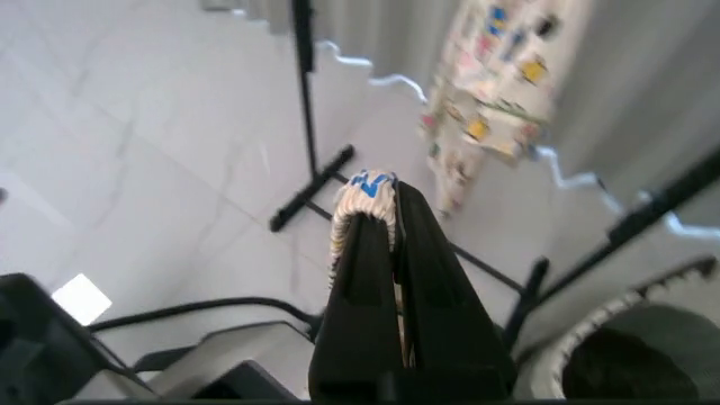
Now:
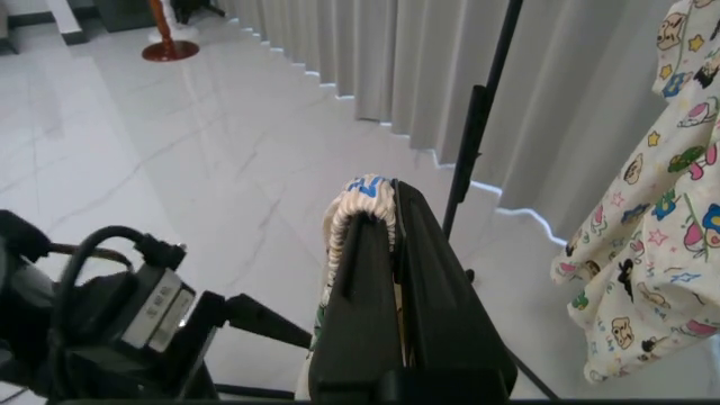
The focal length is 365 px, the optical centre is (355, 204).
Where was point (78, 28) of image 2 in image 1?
out of view
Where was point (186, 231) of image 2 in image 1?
[25, 178]
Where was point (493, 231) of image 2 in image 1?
[367, 104]
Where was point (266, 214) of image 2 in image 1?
[122, 138]
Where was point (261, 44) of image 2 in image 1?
out of view
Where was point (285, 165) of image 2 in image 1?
[130, 79]
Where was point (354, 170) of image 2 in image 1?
[214, 69]
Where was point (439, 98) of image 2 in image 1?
out of view
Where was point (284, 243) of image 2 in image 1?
[152, 164]
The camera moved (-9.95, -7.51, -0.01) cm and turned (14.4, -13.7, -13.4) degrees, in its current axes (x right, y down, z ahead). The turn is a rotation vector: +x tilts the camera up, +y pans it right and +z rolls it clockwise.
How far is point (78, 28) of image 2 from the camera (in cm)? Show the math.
Same point in image 1: out of view, so can't triangulate
Depth by eye ≈ 265.0 cm
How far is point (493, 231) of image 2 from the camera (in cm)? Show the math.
Same point in image 1: (367, 104)
Lens distortion: small
With the camera's turn undone = (367, 104) rotated by (-14.4, 13.7, 13.4) degrees = (467, 211)
Parallax in x = 467 - 493 = -26 px
Pixels from centre = 467 - 355 = 112 px
Depth = (focal length * move right - pixels from centre * move ahead) / parallax = (365 * (-9.95) - 112 * (-0.01)) / (-26) = (-3631.75 - (-1.12)) / (-26) = -3630.63 / (-26) = 139.6 cm
